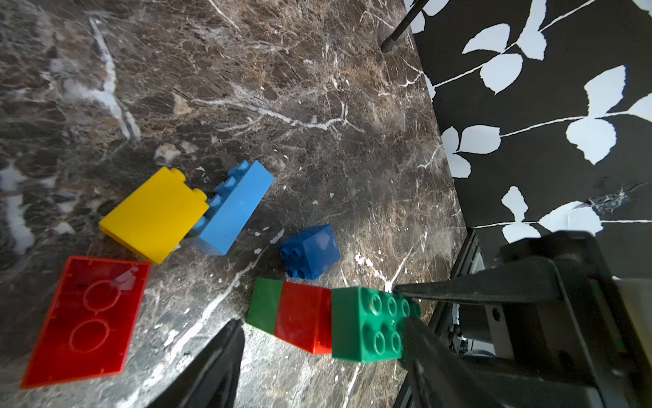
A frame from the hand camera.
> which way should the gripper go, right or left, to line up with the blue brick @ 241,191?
Left.
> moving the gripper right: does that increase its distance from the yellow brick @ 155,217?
Yes.
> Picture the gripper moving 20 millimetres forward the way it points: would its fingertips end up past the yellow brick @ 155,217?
No.
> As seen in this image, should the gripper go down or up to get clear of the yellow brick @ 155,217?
Down.
